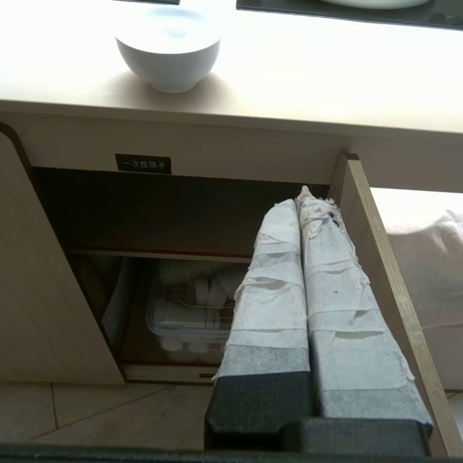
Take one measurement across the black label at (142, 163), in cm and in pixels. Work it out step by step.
Real size ≈ 6.9 cm
Opposite edges: (116, 162), (171, 166)
Size in the image = √((171 - 116)² + (166 - 162)²) = 55 px
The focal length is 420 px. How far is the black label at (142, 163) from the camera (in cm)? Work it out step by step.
Distance from the camera = focal length · real size / size in the image = 420 · 6.9 / 55 = 52.7 cm
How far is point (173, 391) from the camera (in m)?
1.212
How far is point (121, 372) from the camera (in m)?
1.078
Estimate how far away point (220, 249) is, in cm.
89.4
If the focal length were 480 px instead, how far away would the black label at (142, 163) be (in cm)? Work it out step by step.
Distance from the camera = focal length · real size / size in the image = 480 · 6.9 / 55 = 60.2 cm
